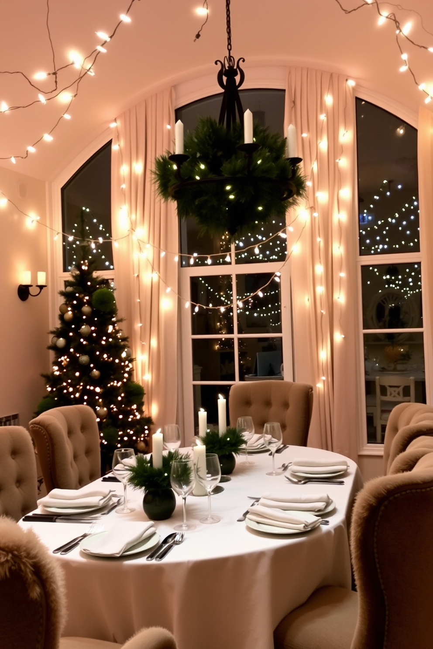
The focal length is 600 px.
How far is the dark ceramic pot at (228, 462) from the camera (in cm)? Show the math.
Edge pixels: (227, 454), (227, 475)
True size ≈ 9.2 cm
Size in the image = 475 - 454 = 21 px
Depth = focal length * true size / size in the image = 600 * 9.2 / 21 = 262.9 cm
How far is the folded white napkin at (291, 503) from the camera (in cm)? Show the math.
Edge pixels: (258, 502), (332, 502)
True size ≈ 25.6 cm
Size in the image = 332 - 258 = 74 px
Depth = focal length * true size / size in the image = 600 * 25.6 / 74 = 207.6 cm
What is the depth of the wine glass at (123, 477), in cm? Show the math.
Edge pixels: (123, 448), (123, 514)
True size ≈ 23.9 cm
Size in the image = 514 - 448 = 66 px
Depth = focal length * true size / size in the image = 600 * 23.9 / 66 = 217.3 cm
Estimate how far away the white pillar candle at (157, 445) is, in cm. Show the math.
Edge pixels: (158, 429), (158, 468)
True size ≈ 13.8 cm
Size in the image = 468 - 429 = 39 px
Depth = focal length * true size / size in the image = 600 * 13.8 / 39 = 212.3 cm
